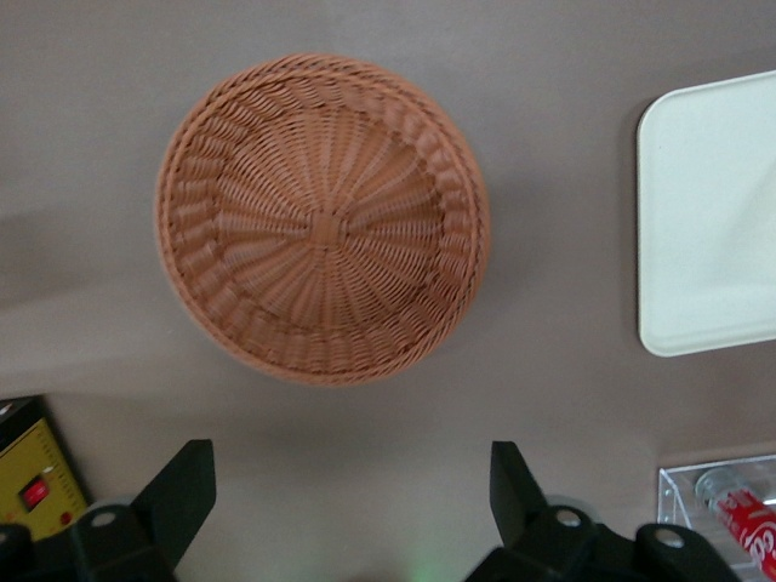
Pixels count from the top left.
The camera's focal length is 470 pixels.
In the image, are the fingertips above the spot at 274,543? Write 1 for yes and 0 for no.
1
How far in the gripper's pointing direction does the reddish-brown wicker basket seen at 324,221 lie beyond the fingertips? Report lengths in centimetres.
29.9cm
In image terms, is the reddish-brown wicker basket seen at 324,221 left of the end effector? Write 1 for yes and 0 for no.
1
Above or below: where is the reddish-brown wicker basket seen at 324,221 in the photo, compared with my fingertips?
above
